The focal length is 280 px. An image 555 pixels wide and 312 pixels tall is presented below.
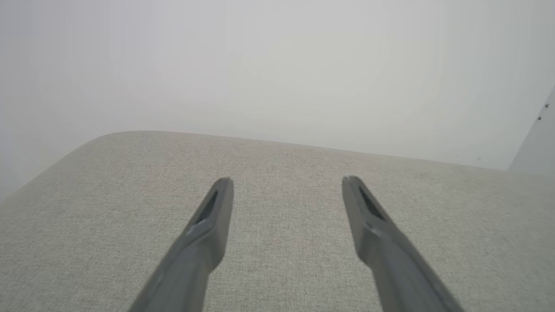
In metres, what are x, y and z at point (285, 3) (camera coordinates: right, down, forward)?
(0.016, -0.321, 0.556)

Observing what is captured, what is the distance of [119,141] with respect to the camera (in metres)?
0.50

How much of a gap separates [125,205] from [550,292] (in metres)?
0.48

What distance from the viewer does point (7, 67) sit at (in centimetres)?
60.6

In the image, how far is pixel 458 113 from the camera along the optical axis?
692 millimetres

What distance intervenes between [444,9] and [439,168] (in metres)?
0.36

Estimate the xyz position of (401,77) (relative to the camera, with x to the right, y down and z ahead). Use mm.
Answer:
(300, -191, 644)

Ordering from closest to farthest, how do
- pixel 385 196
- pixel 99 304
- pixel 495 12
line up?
pixel 99 304 → pixel 385 196 → pixel 495 12

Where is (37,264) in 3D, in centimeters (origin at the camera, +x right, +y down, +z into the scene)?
(-22.2, 10.1, 25.8)

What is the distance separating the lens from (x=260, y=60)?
0.62 meters

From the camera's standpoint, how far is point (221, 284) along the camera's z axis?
0.25 meters

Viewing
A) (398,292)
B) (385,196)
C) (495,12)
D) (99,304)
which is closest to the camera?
(398,292)

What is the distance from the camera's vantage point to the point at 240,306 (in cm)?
23.6

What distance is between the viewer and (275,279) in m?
0.26

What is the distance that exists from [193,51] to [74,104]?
325 millimetres

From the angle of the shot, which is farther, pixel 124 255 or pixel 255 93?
pixel 255 93

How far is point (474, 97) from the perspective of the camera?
67.1 centimetres

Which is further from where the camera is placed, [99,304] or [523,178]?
[523,178]

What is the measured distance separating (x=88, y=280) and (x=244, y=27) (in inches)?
20.55

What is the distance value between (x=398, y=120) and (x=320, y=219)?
1.587ft

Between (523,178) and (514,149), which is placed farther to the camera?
(514,149)

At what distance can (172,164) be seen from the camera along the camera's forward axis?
16.57 inches

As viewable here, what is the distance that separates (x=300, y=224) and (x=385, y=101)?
1.577ft
